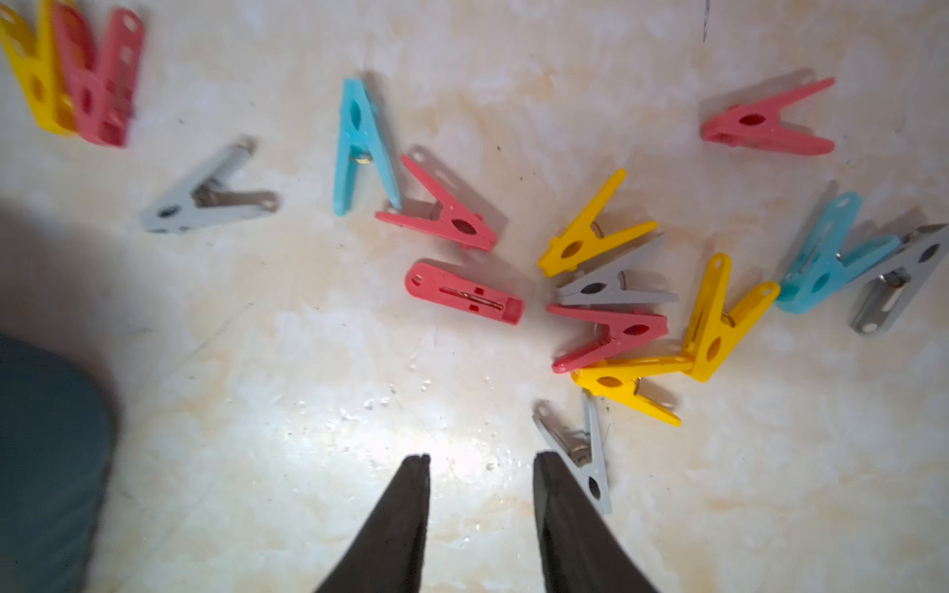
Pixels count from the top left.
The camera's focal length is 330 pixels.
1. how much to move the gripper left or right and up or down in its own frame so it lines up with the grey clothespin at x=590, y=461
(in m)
0.051 metres right; 0.056 metres down
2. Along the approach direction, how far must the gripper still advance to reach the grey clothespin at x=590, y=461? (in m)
0.051 metres
